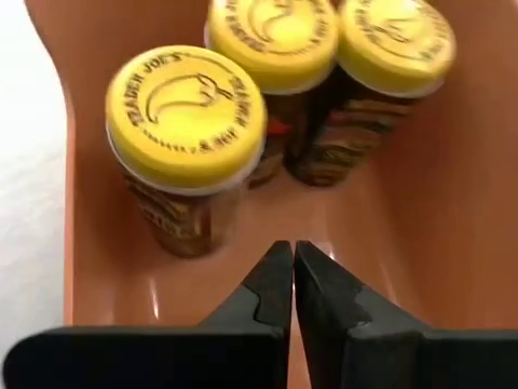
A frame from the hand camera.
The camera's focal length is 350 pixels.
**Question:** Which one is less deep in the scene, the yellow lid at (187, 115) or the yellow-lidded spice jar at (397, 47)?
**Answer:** the yellow lid

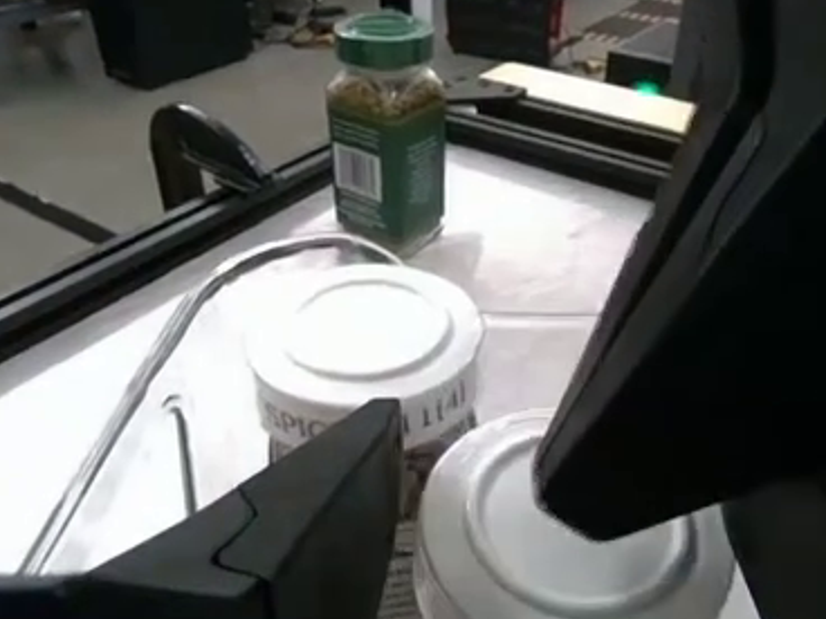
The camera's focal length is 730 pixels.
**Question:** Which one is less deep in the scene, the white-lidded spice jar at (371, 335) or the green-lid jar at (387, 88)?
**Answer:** the white-lidded spice jar

